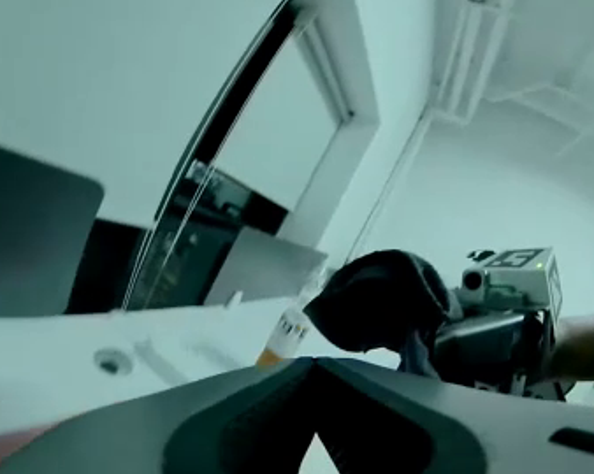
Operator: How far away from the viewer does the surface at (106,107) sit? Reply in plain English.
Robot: The depth is 0.43 metres.
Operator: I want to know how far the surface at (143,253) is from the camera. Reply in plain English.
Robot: It's about 0.69 metres away.
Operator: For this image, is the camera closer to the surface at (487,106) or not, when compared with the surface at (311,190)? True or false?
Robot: False
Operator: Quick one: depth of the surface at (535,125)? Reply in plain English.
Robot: About 2.06 metres.
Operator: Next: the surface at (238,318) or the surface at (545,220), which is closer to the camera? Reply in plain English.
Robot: The surface at (238,318) is closest.
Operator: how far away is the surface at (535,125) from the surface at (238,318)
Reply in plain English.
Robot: My estimate is 3.26 metres.
